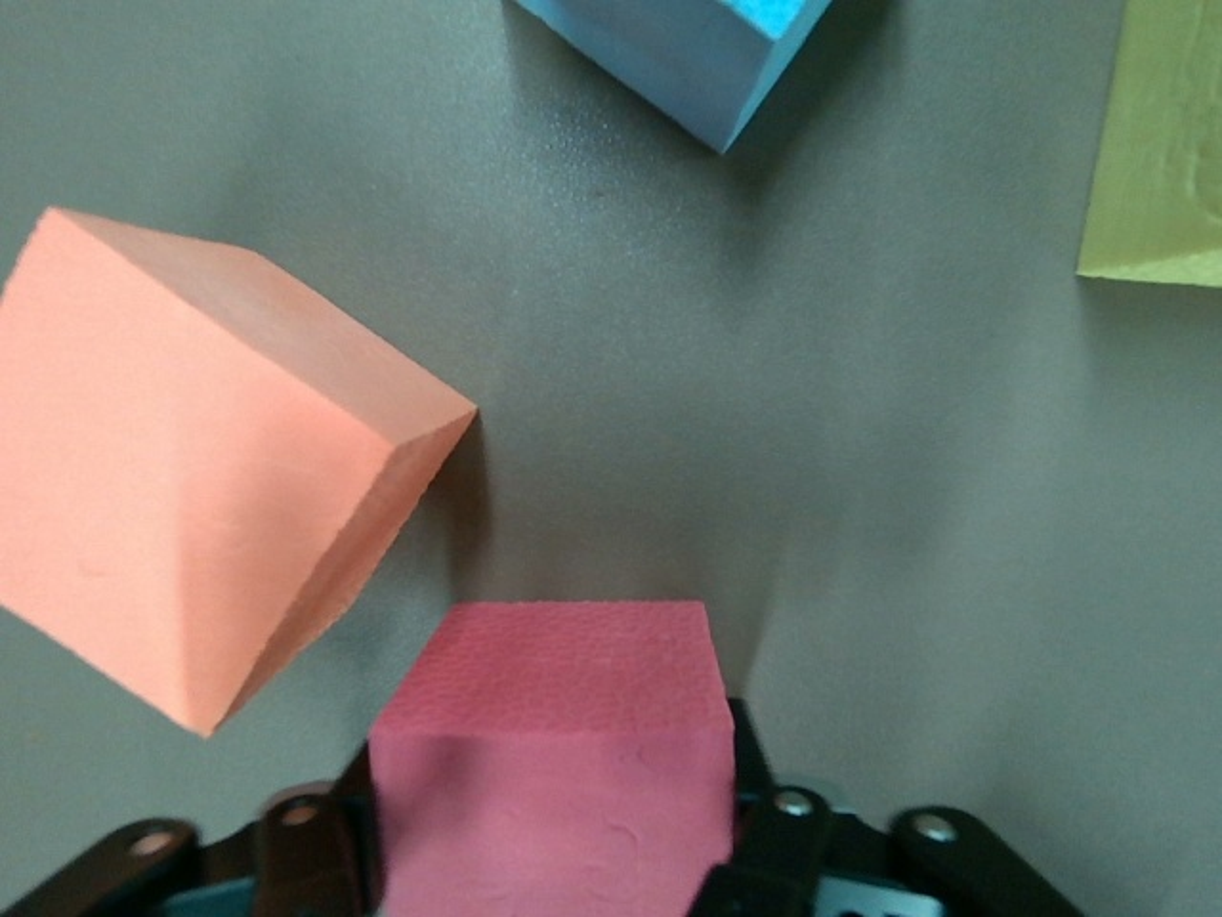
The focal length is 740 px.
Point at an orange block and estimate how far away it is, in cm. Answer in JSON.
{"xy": [222, 449], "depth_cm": 11.1}
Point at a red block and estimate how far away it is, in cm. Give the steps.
Location: (554, 744)
Opposite edges: (373, 759), (732, 759)
Span in pixels = 732 - 373 = 359 px
True span ≈ 5.8 cm
Depth = focal length × true span / span in pixels = 740 × 5.8 / 359 = 12.0 cm
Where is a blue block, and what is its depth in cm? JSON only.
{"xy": [707, 58], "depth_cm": 11.9}
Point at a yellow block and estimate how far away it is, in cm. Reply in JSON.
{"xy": [1156, 195], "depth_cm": 13.8}
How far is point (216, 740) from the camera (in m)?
0.186
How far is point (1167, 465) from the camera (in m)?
0.167
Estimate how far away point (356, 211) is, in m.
0.163
